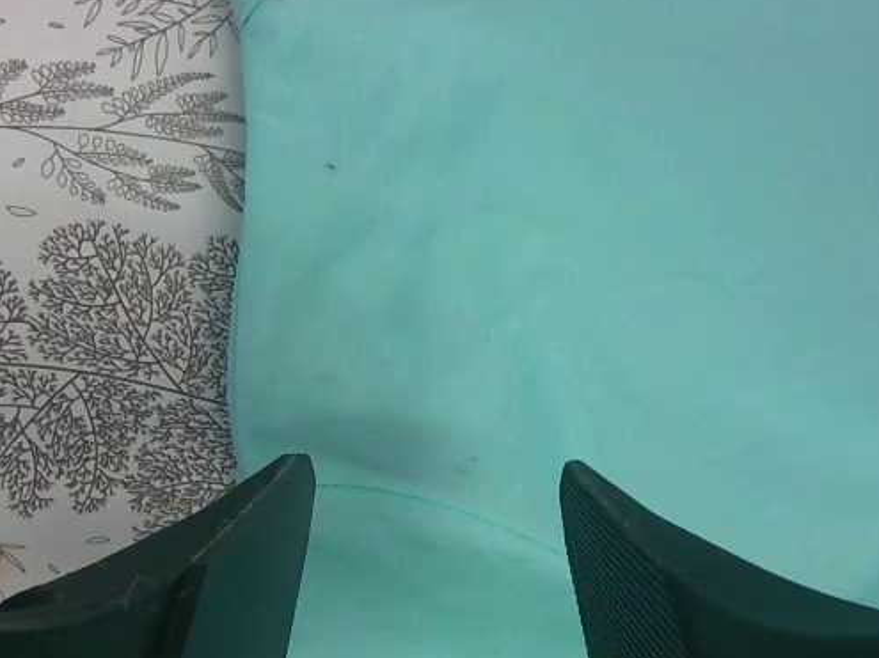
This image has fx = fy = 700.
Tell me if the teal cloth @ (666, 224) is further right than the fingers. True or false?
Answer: true
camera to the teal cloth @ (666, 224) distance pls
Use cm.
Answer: 22
